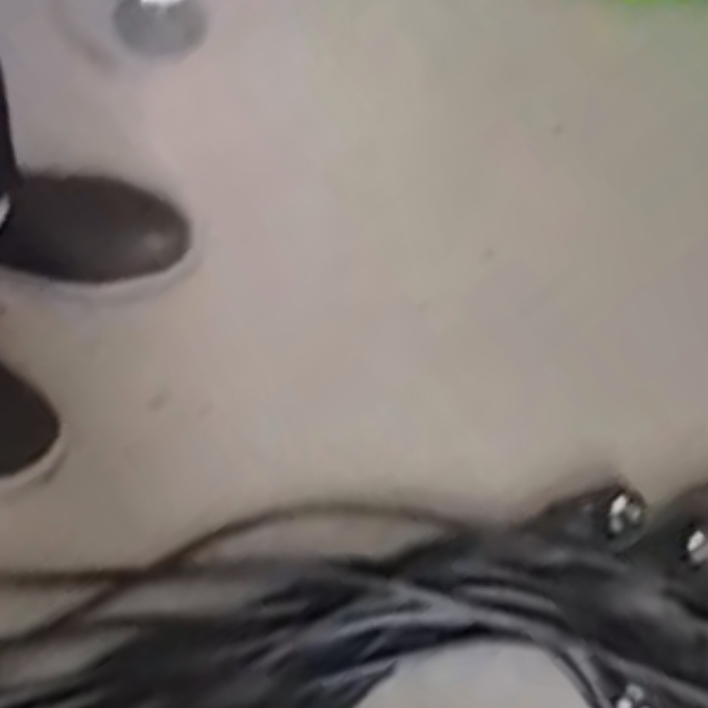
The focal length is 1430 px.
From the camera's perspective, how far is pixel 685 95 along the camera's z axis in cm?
123.0

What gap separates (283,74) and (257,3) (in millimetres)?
81

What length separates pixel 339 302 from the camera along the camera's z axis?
106.9cm

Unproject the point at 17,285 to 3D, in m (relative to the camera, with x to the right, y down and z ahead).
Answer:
(-0.242, -0.049, 1.012)

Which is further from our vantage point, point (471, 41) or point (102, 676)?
point (471, 41)

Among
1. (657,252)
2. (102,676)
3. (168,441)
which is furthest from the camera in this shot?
(657,252)

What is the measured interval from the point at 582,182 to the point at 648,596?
389mm

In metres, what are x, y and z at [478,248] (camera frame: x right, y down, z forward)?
(0.096, -0.083, 1.115)

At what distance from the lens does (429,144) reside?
1.172 metres

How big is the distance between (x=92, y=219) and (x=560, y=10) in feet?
1.577

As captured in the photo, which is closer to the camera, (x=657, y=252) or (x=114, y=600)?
(x=114, y=600)

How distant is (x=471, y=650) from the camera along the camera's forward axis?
88.4 cm

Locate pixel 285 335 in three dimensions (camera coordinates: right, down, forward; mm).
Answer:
(-49, -14, 1027)

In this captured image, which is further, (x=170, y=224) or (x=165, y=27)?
(x=165, y=27)

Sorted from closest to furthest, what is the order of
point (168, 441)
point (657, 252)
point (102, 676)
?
1. point (102, 676)
2. point (168, 441)
3. point (657, 252)

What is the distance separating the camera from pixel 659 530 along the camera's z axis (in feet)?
3.090

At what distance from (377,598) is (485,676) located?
8.1 cm

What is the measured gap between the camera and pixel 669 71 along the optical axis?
1234mm

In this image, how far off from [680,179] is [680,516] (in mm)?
356

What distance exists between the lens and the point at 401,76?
120.7cm

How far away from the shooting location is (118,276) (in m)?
1.023

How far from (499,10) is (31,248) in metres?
0.486

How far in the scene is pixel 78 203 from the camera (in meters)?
1.023
